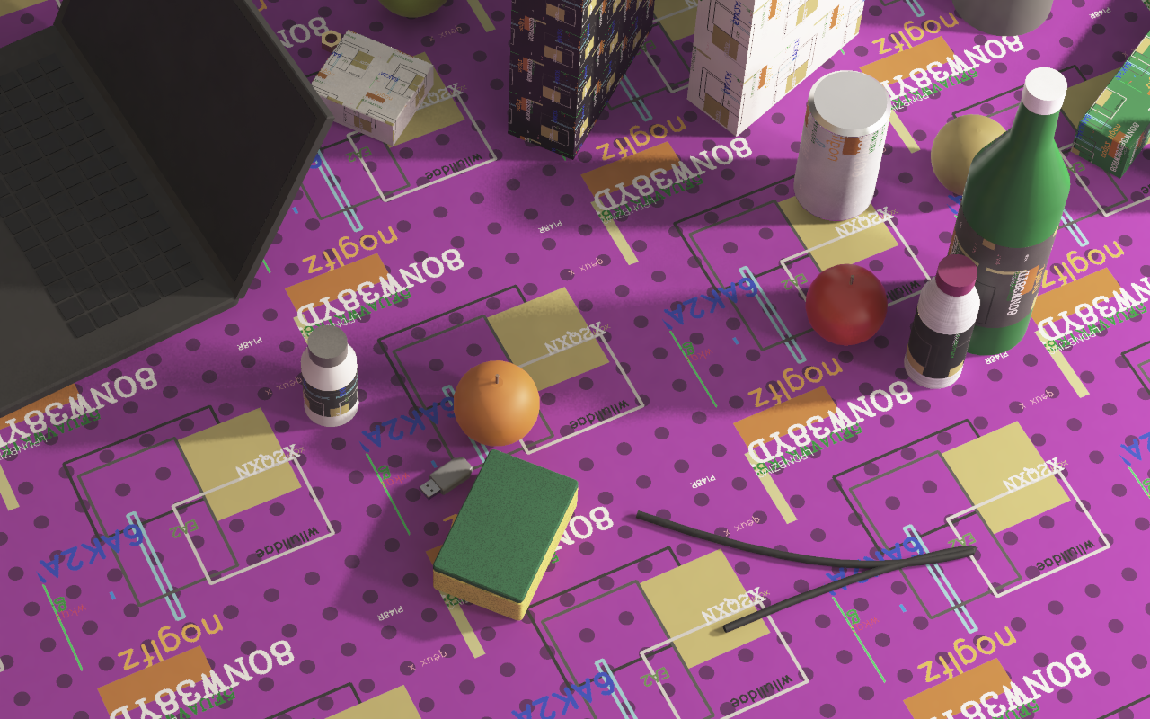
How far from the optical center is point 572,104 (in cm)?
233.7

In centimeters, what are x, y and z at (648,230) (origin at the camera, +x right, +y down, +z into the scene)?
(6.0, -10.5, 236.3)

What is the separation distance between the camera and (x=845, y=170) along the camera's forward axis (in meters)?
2.31

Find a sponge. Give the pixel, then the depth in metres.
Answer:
[505, 535], 2.166 metres

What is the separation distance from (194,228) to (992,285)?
63.5 cm

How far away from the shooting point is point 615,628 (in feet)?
7.11

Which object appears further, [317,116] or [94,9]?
[94,9]

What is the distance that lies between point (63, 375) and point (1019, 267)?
2.429ft

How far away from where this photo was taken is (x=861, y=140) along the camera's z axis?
7.481 ft

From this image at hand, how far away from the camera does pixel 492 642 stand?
215.7cm

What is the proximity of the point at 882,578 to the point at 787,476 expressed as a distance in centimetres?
11.1

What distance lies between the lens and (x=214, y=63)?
7.465 feet

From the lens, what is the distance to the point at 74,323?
2.28 meters

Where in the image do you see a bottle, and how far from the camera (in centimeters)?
(943, 323), 221.5 centimeters

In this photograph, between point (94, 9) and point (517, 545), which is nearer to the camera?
point (517, 545)

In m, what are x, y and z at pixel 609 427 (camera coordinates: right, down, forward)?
(0.027, 0.053, 2.261)

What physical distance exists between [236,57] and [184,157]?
11.4cm

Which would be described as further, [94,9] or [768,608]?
[94,9]

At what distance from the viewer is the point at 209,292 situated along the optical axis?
2.30 meters
